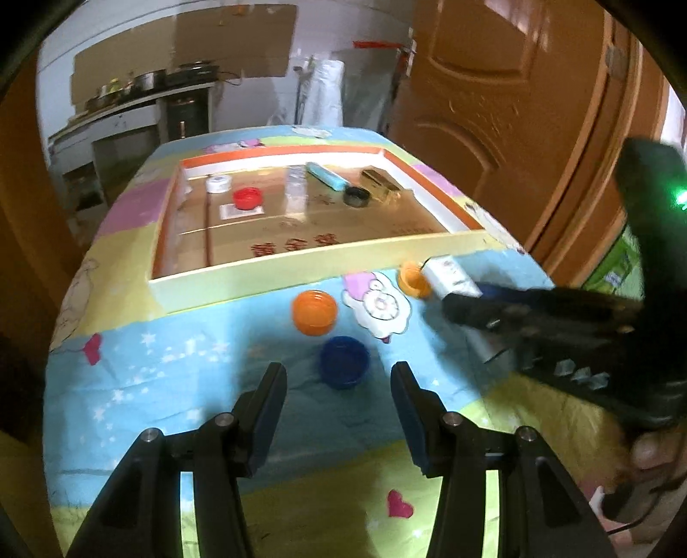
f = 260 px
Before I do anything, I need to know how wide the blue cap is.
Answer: I'd put it at 2.9 centimeters.
